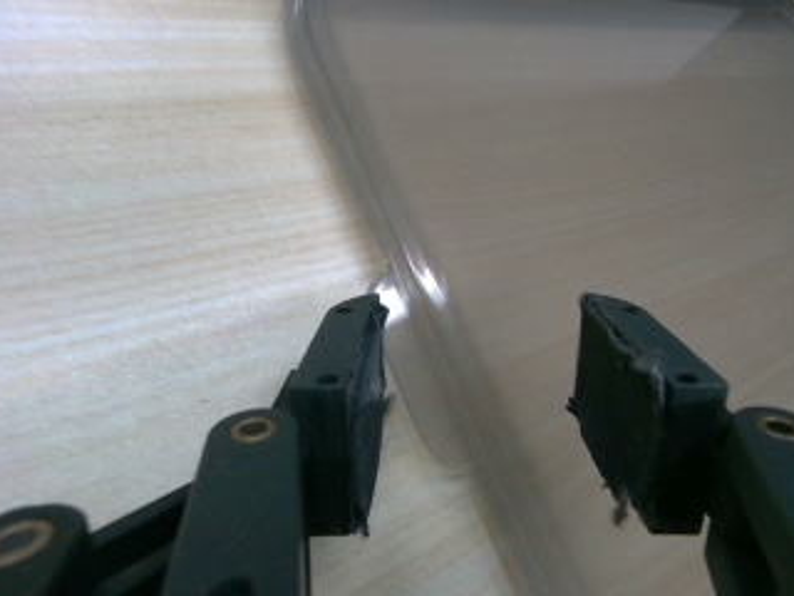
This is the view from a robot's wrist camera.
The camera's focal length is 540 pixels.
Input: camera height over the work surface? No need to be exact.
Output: 4 in
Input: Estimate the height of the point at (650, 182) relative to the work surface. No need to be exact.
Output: 0 in
